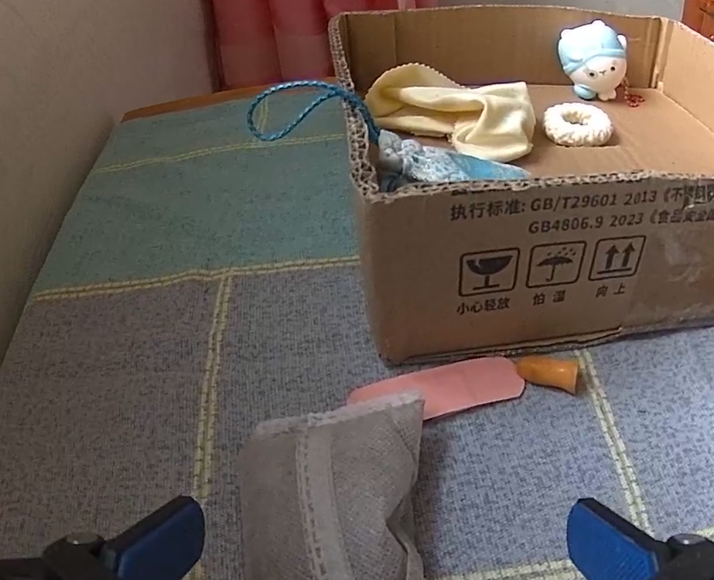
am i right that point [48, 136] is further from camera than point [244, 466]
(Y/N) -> Y.
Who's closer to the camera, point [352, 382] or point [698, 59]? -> point [352, 382]
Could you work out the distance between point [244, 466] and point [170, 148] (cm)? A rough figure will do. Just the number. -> 26
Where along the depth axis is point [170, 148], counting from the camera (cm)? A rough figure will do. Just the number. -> 37
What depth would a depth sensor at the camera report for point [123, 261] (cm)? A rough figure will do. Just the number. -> 29
